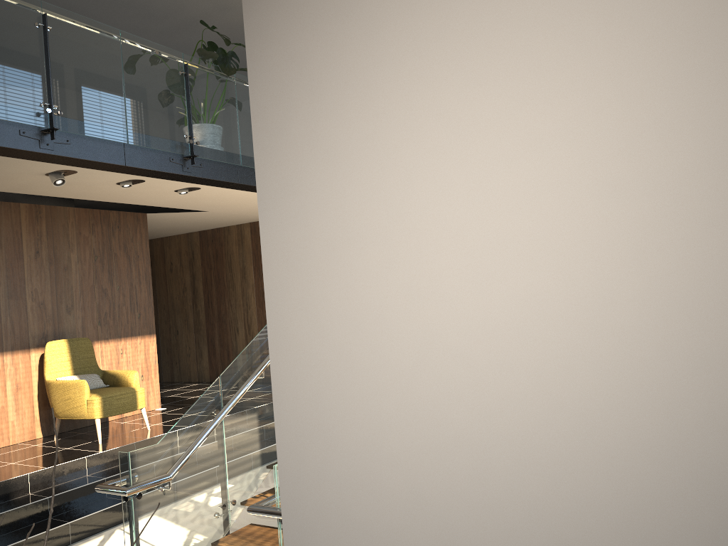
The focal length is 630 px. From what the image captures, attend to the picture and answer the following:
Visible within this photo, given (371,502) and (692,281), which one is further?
(371,502)

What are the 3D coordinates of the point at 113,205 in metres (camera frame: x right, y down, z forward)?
(-3.87, -1.17, 9.74)

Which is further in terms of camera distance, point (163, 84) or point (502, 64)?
point (163, 84)

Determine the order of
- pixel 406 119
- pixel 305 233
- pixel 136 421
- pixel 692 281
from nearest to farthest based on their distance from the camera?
pixel 692 281, pixel 406 119, pixel 305 233, pixel 136 421

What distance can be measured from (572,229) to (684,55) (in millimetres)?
143

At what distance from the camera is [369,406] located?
591 millimetres

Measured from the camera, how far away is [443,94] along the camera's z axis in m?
0.54

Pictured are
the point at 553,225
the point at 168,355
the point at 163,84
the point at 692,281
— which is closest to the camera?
the point at 692,281

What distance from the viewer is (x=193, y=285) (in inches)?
445

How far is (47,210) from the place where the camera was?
294 inches

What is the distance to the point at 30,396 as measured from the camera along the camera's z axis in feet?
23.4

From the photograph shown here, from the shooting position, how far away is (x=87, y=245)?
789 centimetres

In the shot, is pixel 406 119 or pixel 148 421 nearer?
pixel 406 119

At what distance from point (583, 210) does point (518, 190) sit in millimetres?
54

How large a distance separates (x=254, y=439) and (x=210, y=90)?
3902mm

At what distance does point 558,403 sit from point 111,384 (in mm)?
7638

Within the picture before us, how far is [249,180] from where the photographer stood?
715 centimetres

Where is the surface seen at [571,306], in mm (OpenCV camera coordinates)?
(162, 20, 492)

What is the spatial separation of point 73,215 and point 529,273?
26.8 ft

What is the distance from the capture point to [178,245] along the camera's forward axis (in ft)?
37.7

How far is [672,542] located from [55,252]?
8083mm

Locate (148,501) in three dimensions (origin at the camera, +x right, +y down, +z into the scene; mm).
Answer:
(-1263, 1292, 3704)

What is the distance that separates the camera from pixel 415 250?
1.84 ft
